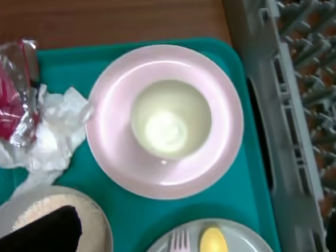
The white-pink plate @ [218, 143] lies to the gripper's right.
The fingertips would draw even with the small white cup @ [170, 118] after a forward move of 227 mm.
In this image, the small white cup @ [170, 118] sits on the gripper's left.
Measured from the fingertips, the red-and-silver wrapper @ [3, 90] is 264 mm away.
